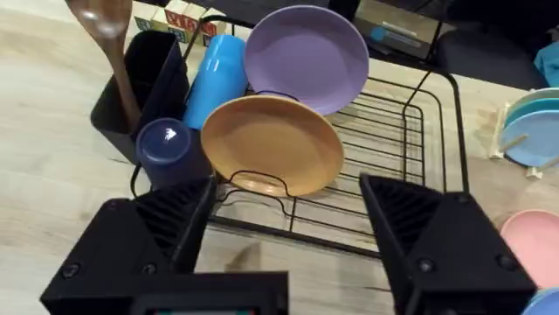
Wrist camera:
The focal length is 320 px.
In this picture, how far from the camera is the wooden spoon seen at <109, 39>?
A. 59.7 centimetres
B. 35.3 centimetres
B
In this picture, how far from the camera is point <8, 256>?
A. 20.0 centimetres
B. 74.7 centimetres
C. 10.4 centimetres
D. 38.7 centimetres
D
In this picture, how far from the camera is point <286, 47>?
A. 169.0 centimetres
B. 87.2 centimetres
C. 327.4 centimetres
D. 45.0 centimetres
D
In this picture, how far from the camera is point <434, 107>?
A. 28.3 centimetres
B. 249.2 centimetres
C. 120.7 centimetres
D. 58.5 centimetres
D
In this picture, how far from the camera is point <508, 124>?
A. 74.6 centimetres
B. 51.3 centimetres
B
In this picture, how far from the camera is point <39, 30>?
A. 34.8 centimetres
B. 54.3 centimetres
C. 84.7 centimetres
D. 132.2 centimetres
B
